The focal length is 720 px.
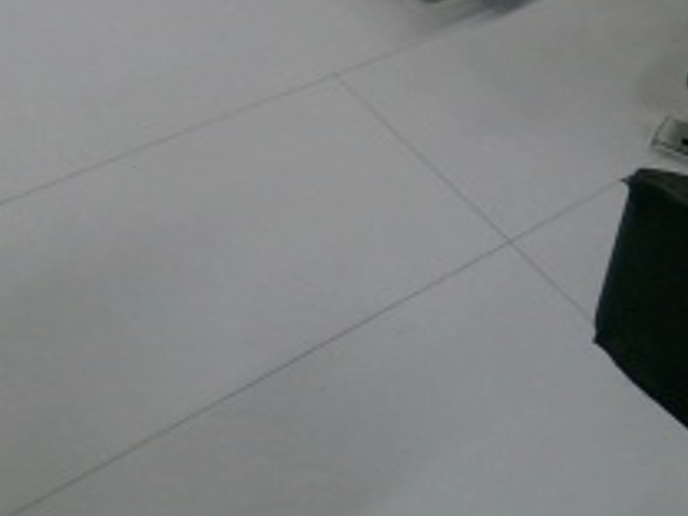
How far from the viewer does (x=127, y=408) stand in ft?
0.60

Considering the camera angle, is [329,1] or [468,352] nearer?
[468,352]

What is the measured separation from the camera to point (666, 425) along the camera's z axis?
8.46 inches

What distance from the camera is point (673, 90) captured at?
31.0 centimetres

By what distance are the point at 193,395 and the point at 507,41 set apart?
0.672 ft

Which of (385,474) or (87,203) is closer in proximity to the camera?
(385,474)

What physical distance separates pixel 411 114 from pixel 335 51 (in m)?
0.04

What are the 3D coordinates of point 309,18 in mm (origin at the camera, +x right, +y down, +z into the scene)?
(-15, -99, 300)

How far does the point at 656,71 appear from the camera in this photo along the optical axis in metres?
0.32

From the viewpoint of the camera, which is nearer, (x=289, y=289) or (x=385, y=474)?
(x=385, y=474)

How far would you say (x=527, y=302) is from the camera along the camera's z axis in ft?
0.76

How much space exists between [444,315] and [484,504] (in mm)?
55

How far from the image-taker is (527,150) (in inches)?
10.74

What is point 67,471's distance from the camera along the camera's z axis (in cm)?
16.9

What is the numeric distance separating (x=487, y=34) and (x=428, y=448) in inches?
7.40

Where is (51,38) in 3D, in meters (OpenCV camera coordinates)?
(-0.114, -0.086, 0.264)

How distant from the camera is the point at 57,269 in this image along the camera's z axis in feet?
0.67

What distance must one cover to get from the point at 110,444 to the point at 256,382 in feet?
0.14

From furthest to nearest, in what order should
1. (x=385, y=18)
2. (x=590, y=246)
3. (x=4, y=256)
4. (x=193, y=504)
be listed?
1. (x=385, y=18)
2. (x=590, y=246)
3. (x=4, y=256)
4. (x=193, y=504)

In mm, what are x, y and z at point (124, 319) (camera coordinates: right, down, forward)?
(-63, 18, 198)

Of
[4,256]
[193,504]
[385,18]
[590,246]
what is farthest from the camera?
[385,18]

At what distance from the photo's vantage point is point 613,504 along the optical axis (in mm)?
197

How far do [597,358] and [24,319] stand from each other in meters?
0.16
